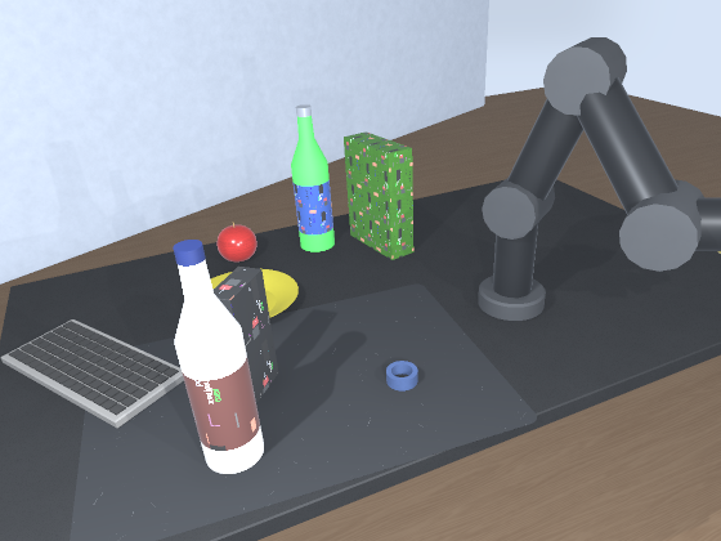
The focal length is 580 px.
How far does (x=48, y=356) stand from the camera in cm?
95.4

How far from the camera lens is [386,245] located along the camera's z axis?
121.2 centimetres

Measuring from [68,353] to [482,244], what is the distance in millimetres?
818

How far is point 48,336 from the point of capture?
3.295 feet

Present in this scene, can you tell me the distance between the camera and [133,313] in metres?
1.088

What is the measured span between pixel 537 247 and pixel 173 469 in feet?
2.745

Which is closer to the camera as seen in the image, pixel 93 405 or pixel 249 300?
pixel 249 300

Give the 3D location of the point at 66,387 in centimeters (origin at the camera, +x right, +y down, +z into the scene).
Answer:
(-44.0, 17.5, 88.4)

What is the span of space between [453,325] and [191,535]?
52.6 cm

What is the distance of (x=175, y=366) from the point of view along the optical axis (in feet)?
2.997

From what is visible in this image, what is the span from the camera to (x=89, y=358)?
943mm

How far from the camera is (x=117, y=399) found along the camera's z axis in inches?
33.34

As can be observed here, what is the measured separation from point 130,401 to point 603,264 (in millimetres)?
891

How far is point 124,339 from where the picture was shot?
3.328ft

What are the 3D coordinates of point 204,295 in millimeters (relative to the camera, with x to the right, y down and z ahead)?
(-169, 28, 637)

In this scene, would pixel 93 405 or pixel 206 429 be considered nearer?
pixel 206 429

